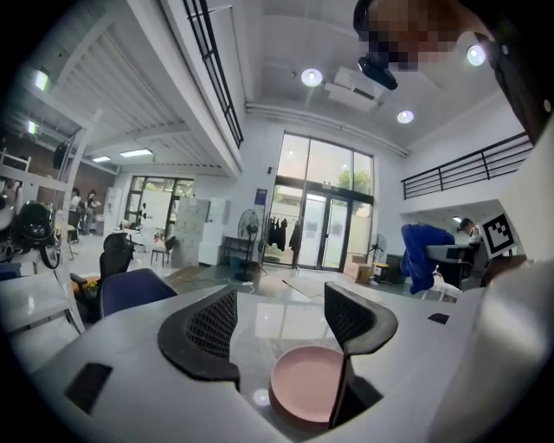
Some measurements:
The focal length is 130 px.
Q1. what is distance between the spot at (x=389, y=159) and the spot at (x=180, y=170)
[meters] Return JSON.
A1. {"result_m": 7.432}

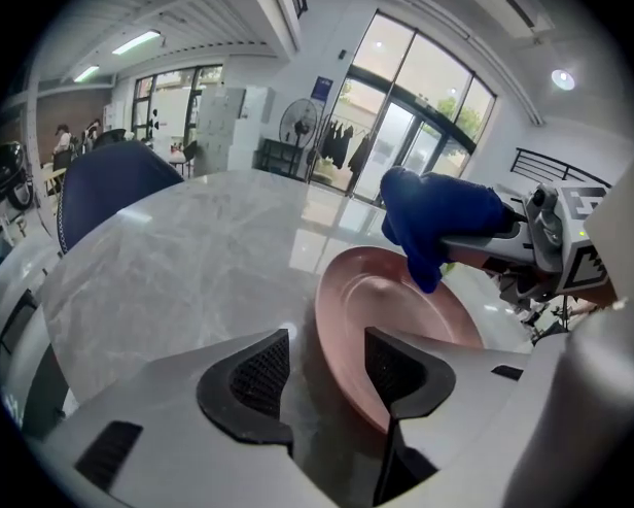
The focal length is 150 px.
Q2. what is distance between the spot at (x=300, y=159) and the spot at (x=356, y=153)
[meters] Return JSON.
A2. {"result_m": 1.123}

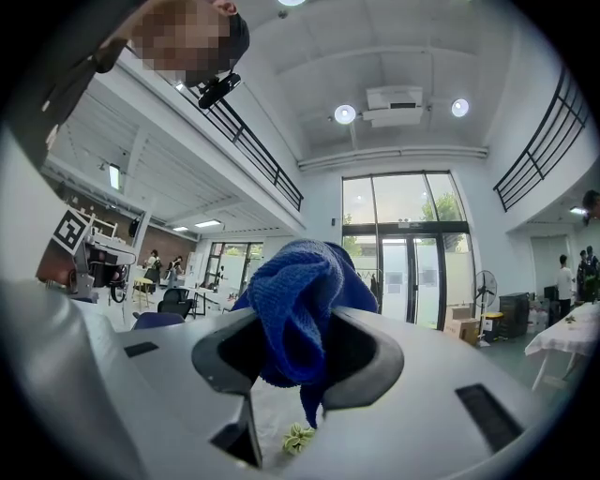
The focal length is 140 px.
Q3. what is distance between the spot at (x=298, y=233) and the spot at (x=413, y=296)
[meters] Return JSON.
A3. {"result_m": 3.233}

